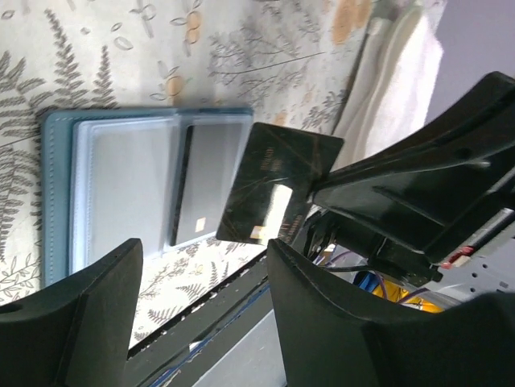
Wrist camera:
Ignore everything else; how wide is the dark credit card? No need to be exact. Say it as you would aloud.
five centimetres
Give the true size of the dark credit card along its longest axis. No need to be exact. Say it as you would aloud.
eight centimetres
